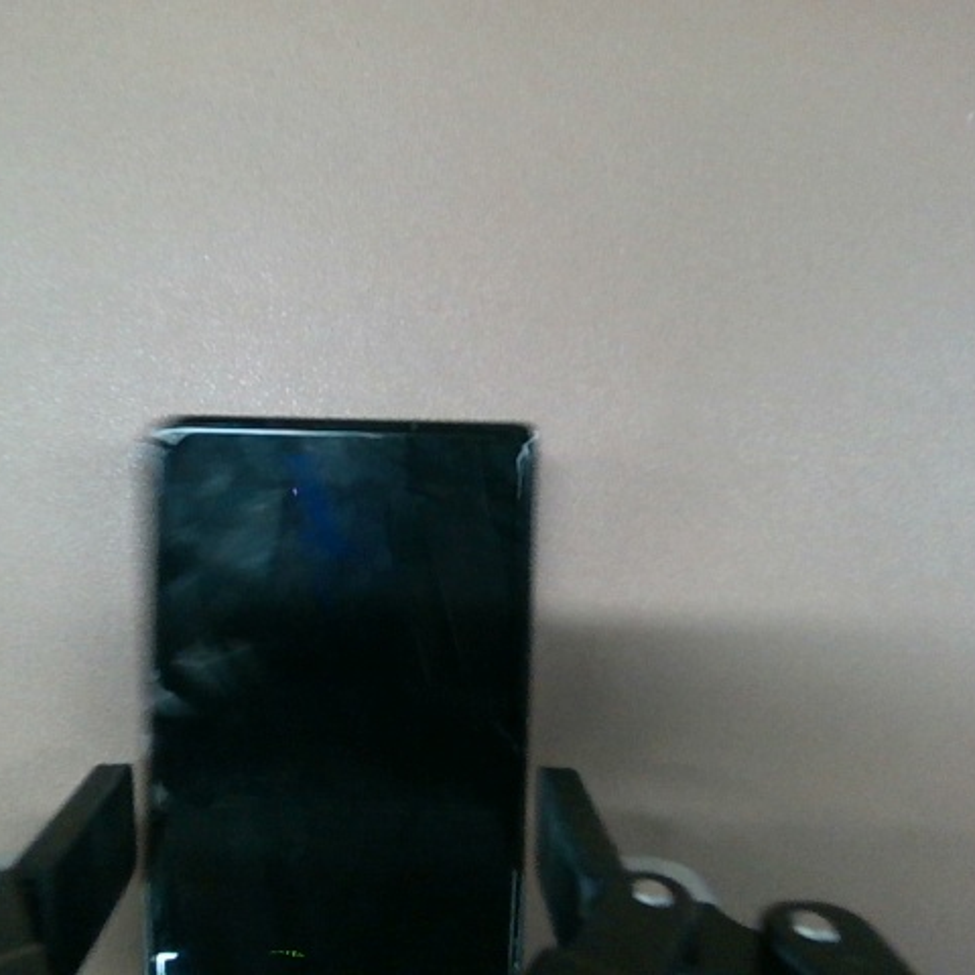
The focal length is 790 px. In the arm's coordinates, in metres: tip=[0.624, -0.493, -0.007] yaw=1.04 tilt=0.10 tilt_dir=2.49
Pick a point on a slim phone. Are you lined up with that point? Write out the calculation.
Slim phone: at (342, 693)
Spot straight below the gripper: (336, 794)
Offset right in the picture: about 0.002 m
Offset up in the picture: about 0.026 m
Picture right, in the arm's axes = (cos(yaw), sin(yaw)) = (cos(1.04), sin(1.04)) = (0.506, 0.862)
Picture up, in the arm's axes = (-sin(yaw), cos(yaw)) = (-0.862, 0.506)
Move = offset right * picture right + offset up * picture up = 0.002 * (0.506, 0.862) + 0.026 * (-0.862, 0.506) = (-0.021, 0.015) m
Target = tip + move = (0.624, -0.493) + (-0.021, 0.015) = (0.603, -0.478) m
Distance to move = sqrt((-0.021)^2 + 0.015^2) = 0.026 m
Lined up (within 0.02 m)? 0.026 >= 0.02, so no
